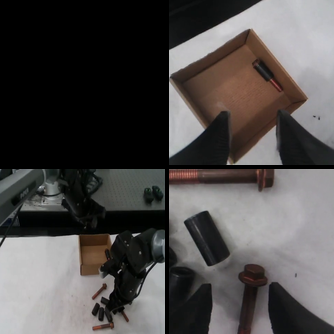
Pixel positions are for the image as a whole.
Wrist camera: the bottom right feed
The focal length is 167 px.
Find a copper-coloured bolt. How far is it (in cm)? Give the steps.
Pixel: (250, 299)
Opposite edges: (252, 321), (253, 264)
Apparent size = √((253 − 252)² + (321 − 264)²) = 57 px
Physical size ≈ 4.6 cm
Depth = focal length × physical size ÷ apparent size = 167 × 4.6 ÷ 57 = 13.5 cm
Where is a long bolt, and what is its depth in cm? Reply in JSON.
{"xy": [215, 176], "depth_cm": 11.2}
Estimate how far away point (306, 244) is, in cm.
13.1
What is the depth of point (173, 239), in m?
0.13
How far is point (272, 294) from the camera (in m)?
0.11
